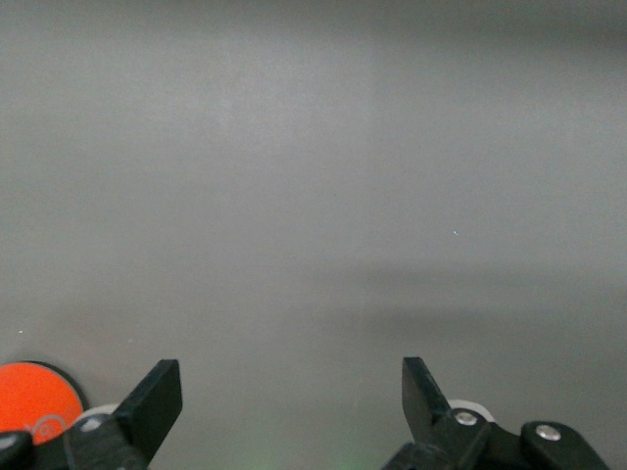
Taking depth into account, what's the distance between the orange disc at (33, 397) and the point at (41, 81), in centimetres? 48.9
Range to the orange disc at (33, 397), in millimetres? 604
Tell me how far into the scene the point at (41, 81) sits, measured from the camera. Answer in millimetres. 551
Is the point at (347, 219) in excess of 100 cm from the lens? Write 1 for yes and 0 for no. 0
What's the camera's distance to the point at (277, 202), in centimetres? 57.3
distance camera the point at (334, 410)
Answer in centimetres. 63.3
